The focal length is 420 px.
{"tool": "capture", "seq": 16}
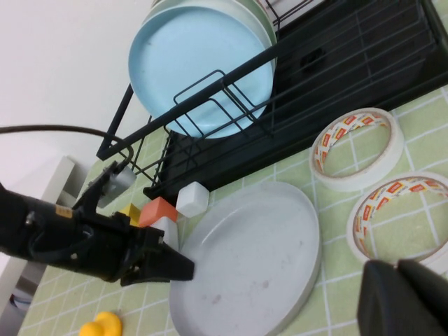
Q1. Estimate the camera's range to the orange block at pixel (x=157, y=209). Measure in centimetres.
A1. 56.5 centimeters

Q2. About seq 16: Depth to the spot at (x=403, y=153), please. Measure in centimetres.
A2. 40.7 centimeters

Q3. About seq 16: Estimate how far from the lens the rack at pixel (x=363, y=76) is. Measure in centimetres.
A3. 47.4 centimeters

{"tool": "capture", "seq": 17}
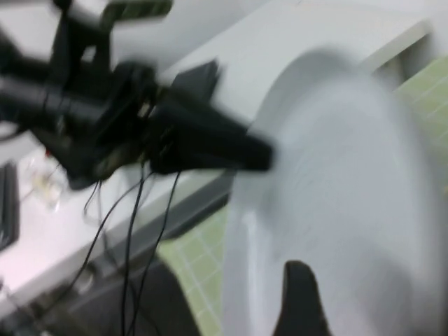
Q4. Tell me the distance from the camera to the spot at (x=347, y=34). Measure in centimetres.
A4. 89.8 centimeters

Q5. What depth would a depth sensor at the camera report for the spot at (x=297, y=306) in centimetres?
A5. 9.0 centimeters

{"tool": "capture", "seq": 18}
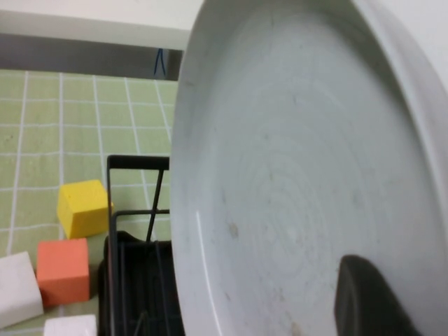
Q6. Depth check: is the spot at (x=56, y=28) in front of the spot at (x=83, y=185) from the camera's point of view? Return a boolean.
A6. false

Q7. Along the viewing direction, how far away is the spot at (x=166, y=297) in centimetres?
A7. 32.0 centimeters

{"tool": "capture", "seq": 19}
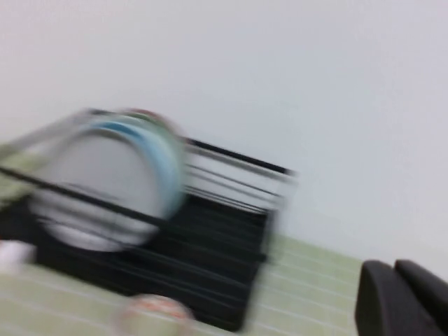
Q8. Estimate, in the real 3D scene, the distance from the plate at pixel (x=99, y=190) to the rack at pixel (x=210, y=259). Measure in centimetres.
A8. 20.0 centimeters

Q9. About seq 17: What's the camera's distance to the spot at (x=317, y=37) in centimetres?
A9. 95.0 centimeters

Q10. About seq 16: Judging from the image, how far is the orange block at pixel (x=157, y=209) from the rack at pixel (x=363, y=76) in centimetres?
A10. 30.2 centimeters

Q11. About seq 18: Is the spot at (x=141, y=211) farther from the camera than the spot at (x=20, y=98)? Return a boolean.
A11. false

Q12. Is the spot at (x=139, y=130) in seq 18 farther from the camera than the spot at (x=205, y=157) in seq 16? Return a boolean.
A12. false

